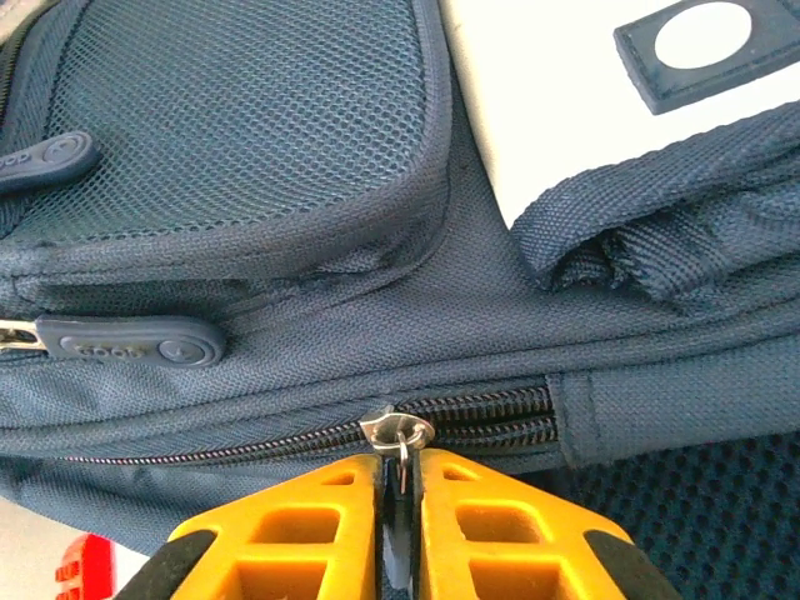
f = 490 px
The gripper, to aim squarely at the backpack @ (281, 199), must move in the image up.
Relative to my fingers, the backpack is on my left.
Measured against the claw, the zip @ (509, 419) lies right.
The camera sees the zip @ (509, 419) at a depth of four inches.
